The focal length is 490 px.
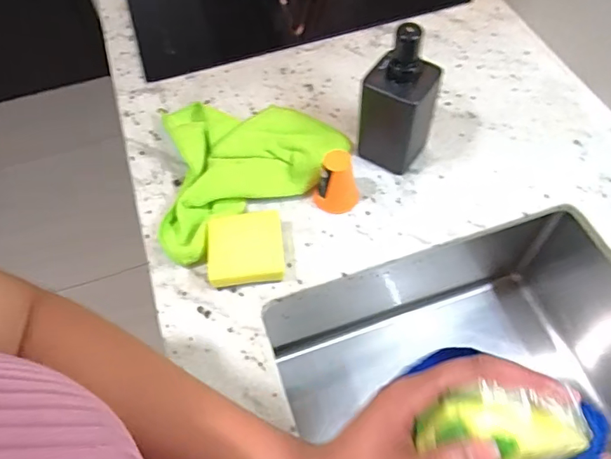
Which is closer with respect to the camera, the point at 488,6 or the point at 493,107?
the point at 493,107

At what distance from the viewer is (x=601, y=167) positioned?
58.8 centimetres

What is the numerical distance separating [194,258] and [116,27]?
0.485 meters

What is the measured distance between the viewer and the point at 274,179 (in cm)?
58.0

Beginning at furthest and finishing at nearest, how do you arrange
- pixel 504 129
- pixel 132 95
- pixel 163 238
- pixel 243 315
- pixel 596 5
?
1. pixel 596 5
2. pixel 132 95
3. pixel 504 129
4. pixel 163 238
5. pixel 243 315

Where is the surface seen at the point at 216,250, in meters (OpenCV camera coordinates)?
(-0.095, 0.022, 0.522)

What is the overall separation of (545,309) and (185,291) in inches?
21.51

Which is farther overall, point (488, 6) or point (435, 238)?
point (488, 6)

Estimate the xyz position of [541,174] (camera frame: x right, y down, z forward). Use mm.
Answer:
(279, -65, 584)

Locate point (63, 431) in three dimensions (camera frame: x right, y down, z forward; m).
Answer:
(-0.096, 0.080, 0.196)

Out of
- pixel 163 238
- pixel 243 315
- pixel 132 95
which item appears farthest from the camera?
pixel 132 95

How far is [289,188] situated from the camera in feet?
1.881

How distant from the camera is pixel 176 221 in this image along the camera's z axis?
567 mm

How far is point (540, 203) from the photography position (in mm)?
565

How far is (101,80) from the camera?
217.7 centimetres

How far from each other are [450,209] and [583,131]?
21.4cm

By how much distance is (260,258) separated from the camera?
51.0 centimetres

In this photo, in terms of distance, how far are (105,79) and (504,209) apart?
6.734 ft

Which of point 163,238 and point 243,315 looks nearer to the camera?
point 243,315

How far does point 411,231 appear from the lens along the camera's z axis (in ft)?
1.807

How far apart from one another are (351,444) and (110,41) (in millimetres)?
733

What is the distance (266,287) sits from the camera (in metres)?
0.524

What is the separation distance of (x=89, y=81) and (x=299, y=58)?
5.965 feet
